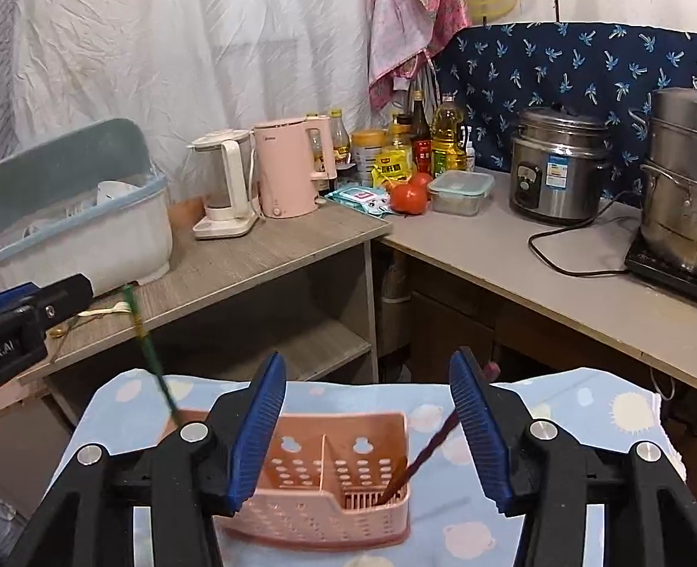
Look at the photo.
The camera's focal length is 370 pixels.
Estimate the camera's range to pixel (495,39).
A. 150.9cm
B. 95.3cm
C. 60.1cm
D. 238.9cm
B
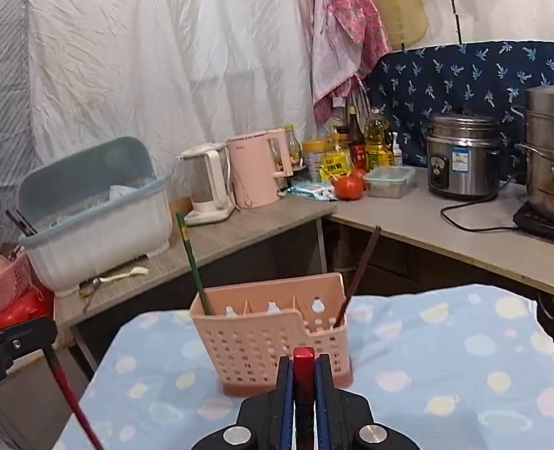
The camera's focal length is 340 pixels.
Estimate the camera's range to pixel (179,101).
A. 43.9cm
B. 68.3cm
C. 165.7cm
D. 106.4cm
D
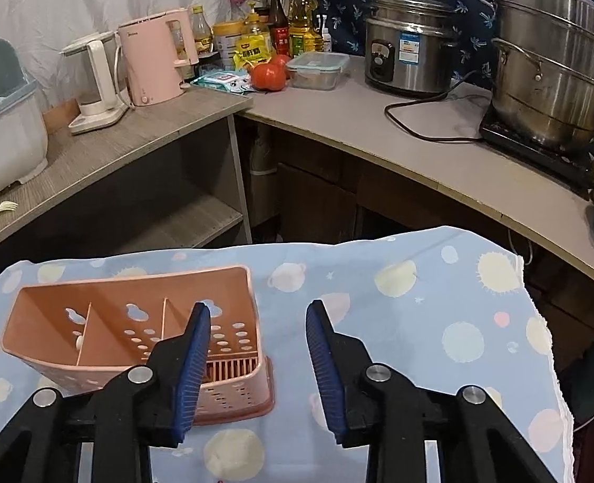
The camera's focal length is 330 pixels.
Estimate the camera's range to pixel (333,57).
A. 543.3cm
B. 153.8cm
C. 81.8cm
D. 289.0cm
C
